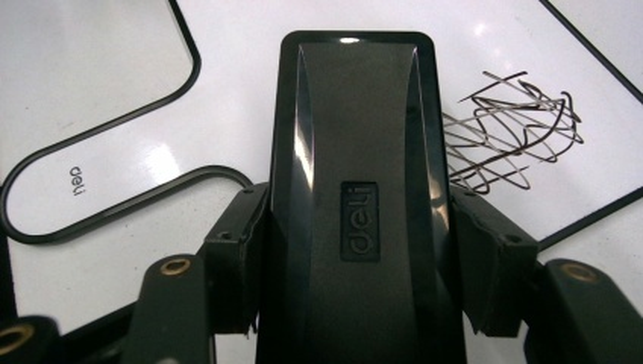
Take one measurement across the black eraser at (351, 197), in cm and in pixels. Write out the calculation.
True size ≈ 4.1 cm
Edges: (270, 197), (446, 197)
Apparent size = 446 - 270 = 176 px
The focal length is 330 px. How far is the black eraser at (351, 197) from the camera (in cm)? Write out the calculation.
Distance = focal length * true size / apparent size = 330 * 4.1 / 176 = 7.7 cm
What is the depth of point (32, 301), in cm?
12.1
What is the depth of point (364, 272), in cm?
7.0
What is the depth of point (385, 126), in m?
0.082
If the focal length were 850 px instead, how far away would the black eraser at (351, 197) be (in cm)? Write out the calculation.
Distance = focal length * true size / apparent size = 850 * 4.1 / 176 = 19.8 cm
